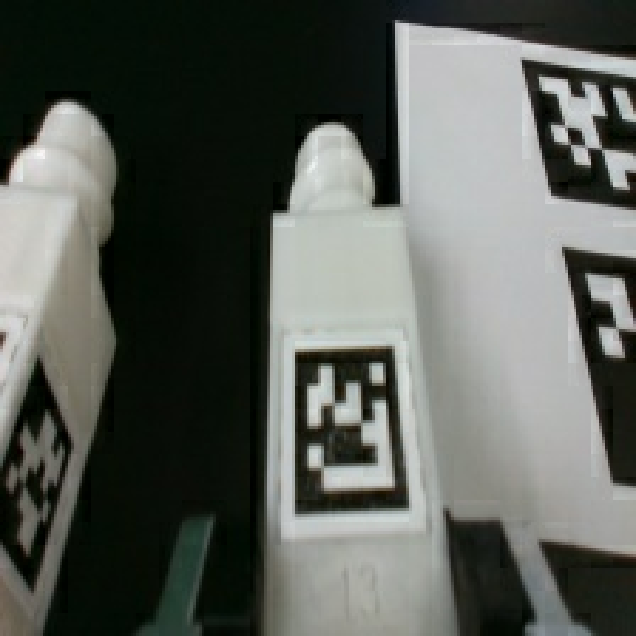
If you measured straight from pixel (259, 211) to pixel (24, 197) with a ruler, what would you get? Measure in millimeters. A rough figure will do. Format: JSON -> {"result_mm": 66}
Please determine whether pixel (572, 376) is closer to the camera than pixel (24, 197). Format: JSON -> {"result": false}
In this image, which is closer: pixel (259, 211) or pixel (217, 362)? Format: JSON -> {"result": "pixel (217, 362)"}
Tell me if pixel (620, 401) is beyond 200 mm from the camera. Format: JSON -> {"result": false}
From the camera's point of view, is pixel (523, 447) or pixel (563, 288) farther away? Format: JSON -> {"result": "pixel (563, 288)"}
